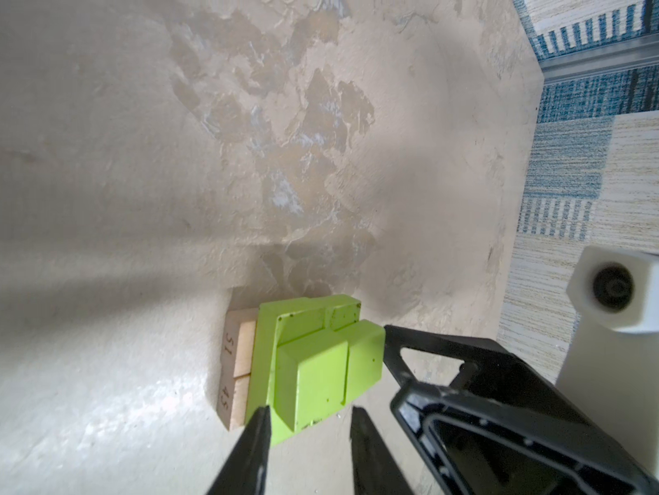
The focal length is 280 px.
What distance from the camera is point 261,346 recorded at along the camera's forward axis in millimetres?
125

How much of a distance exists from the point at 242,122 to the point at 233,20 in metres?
0.04

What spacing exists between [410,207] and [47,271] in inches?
8.98

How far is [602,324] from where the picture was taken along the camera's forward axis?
5.33 inches

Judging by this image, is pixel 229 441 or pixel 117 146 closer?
pixel 117 146

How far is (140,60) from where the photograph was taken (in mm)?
91

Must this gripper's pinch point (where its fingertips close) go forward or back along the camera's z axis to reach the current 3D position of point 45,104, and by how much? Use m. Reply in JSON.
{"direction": "back", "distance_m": 0.019}

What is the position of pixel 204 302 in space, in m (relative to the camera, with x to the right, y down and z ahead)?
(-0.058, 0.024, 0.124)

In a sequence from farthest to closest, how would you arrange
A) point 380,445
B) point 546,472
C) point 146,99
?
point 546,472 → point 146,99 → point 380,445

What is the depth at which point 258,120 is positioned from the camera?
0.419ft

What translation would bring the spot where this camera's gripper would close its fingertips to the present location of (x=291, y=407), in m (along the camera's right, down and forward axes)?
(-0.009, 0.013, 0.019)

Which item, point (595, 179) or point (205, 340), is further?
point (595, 179)

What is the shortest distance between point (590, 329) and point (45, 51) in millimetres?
249

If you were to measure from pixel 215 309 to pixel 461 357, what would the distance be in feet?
0.45

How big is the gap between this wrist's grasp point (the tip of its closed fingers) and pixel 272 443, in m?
0.05

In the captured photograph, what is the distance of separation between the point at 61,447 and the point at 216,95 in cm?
13.7

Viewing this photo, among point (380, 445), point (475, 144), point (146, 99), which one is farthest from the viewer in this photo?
point (475, 144)

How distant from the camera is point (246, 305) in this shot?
0.14 meters

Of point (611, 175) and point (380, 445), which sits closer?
point (380, 445)

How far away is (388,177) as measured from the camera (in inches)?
8.30

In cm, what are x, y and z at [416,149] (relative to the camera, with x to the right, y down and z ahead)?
(7.2, -7.7, 23.5)

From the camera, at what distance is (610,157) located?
0.49m

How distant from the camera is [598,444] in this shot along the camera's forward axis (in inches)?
4.51

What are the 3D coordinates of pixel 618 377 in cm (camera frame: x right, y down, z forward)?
(13.4, 5.6, 14.0)

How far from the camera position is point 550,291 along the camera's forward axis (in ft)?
1.80

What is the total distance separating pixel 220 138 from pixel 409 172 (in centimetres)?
16.3

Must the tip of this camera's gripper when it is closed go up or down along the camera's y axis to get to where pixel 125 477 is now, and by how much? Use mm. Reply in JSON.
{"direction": "down", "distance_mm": 41}
